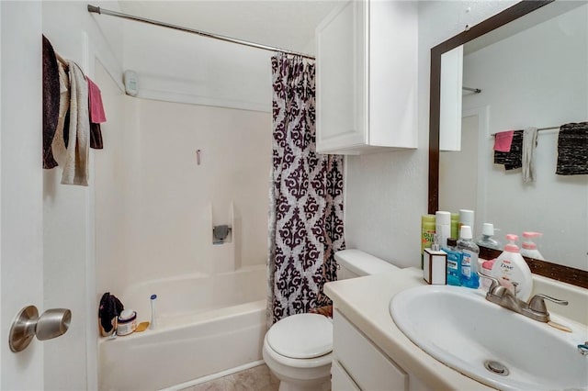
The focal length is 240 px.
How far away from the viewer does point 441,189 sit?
1.06 metres

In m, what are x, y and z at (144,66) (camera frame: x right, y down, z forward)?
(-1.19, -1.03, 1.93)

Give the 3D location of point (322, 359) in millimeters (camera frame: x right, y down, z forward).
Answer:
(137, 774, 1141)

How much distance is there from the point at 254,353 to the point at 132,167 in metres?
1.69

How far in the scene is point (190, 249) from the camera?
7.11ft

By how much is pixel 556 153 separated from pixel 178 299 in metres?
2.45

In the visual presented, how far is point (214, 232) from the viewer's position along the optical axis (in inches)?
86.8

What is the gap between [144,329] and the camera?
1.42 m

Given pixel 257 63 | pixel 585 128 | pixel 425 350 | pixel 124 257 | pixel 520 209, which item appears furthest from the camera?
pixel 257 63

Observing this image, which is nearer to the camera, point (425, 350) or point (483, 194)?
point (425, 350)

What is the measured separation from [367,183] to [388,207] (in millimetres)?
231

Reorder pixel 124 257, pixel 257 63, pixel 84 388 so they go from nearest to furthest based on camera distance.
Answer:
pixel 84 388, pixel 124 257, pixel 257 63

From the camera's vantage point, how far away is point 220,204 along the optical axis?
225 cm

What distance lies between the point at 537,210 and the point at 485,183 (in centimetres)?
18

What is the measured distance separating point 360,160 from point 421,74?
575mm

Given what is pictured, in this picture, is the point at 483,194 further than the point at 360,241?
No

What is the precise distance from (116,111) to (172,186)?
0.68 meters

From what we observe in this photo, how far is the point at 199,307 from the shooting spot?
2.12m

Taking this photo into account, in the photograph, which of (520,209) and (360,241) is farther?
(360,241)

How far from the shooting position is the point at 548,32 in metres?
0.74

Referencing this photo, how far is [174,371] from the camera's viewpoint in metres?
1.44

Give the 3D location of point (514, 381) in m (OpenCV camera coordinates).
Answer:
(0.41, 0.35, 0.45)

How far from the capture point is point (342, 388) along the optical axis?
80 cm
